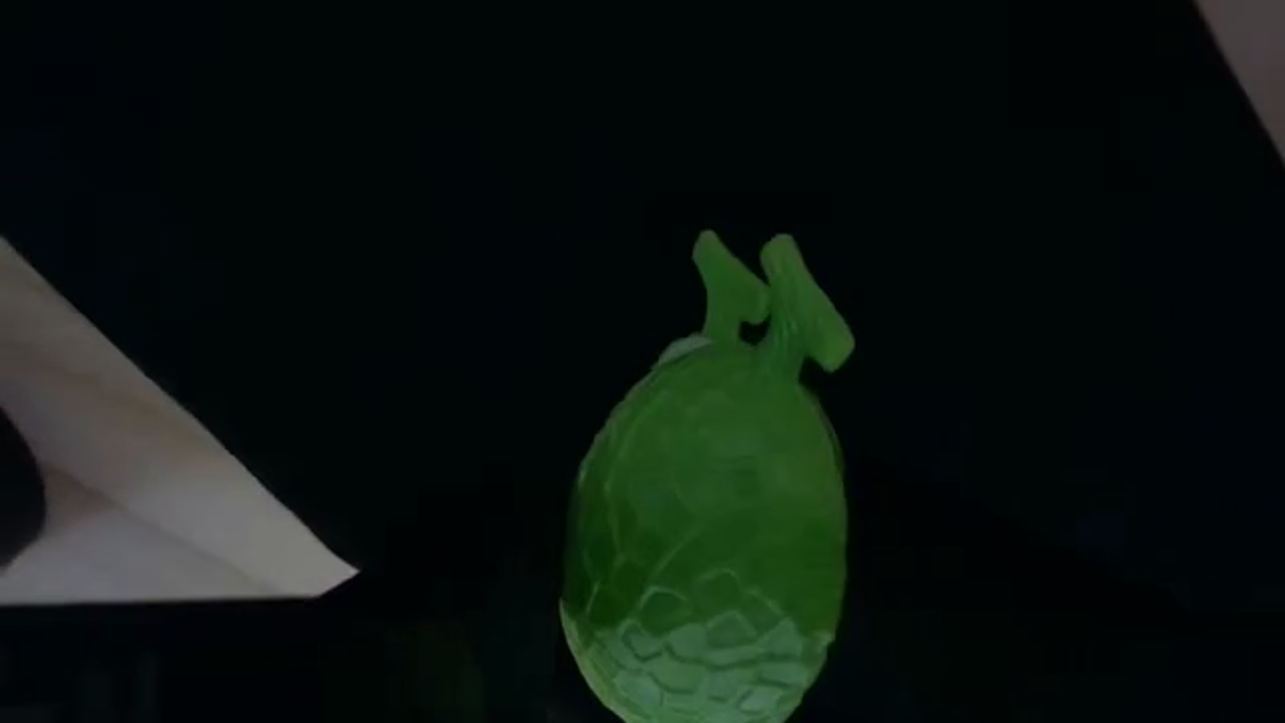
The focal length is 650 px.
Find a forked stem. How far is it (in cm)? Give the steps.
Position in the image: (792, 318)
Opposite edges: (767, 243), (781, 373)
Size in pixels = sqrt((781 - 767)^2 + (373 - 243)^2) = 131 px
True size ≈ 1.8 cm
Depth = focal length * true size / size in pixels = 650 * 1.8 / 131 = 8.9 cm
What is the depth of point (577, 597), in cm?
9.1
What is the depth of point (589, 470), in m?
0.09
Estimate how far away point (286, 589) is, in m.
0.15
